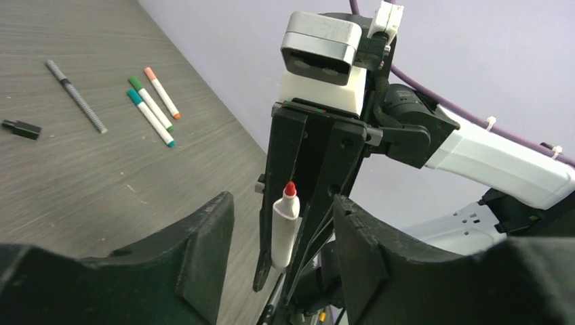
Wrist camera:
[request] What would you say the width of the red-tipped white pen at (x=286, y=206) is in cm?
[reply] 1.5 cm
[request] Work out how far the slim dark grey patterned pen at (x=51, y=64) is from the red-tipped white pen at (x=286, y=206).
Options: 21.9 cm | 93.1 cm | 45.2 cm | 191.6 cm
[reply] 45.2 cm
